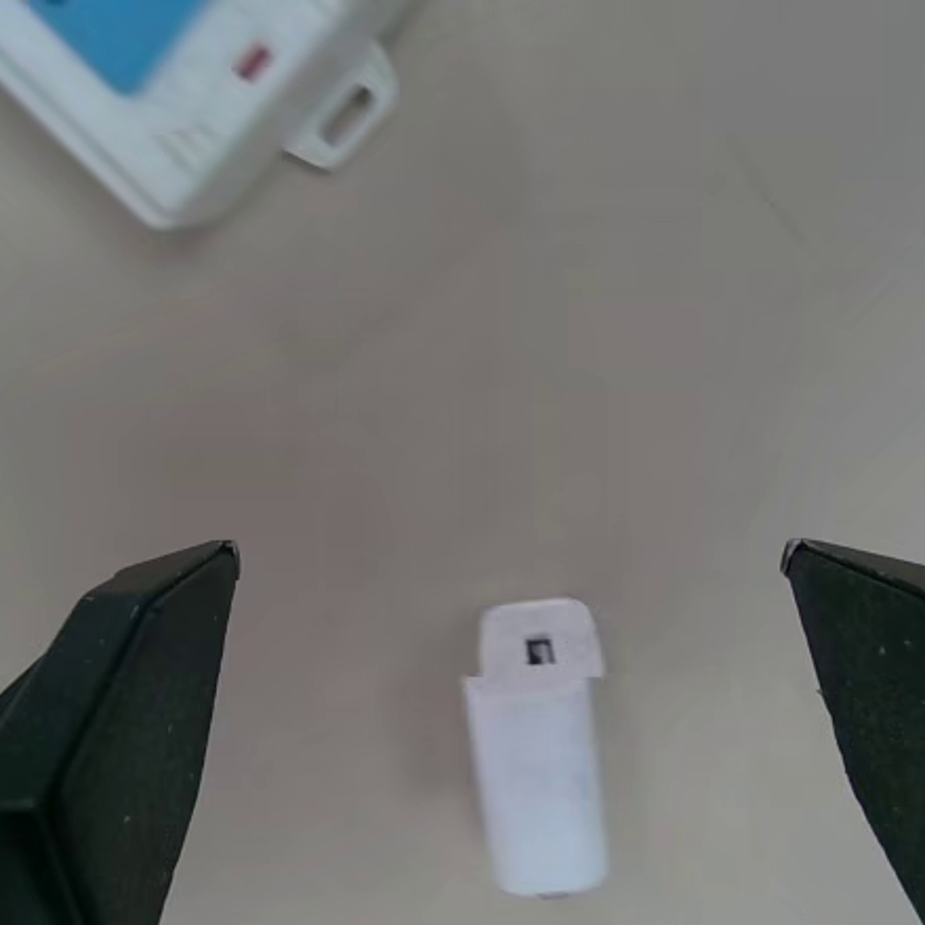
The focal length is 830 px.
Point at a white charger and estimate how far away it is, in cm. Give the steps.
Location: (539, 747)
Edges: (526, 601), (555, 894)
Apparent size = sqrt((555 - 526)^2 + (894 - 601)^2) = 294 px
Actual size: about 5.5 cm
Distance = focal length * actual size / apparent size = 830 * 5.5 / 294 = 15.5 cm
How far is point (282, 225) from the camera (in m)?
0.14
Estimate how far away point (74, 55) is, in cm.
12.5
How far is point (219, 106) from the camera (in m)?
0.13
